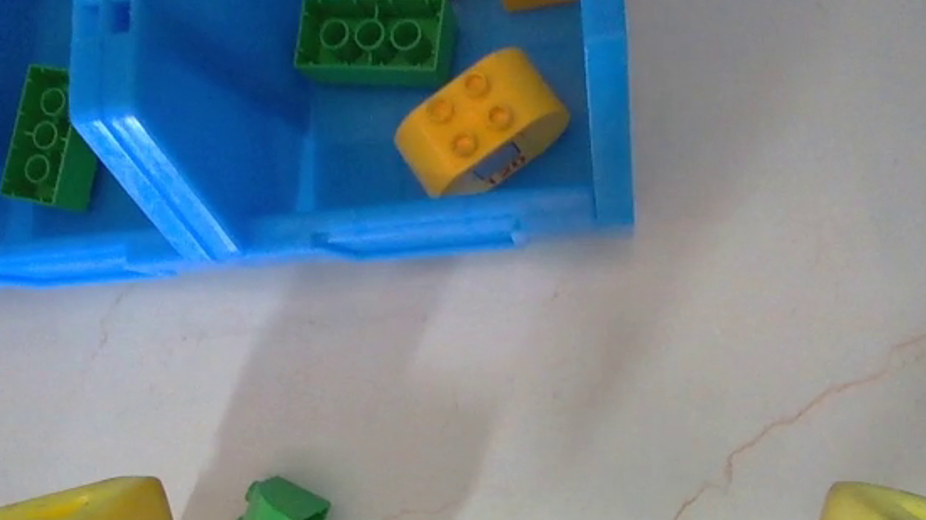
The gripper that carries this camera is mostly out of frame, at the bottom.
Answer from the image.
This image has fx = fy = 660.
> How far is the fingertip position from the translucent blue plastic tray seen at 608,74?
11.7 centimetres away.
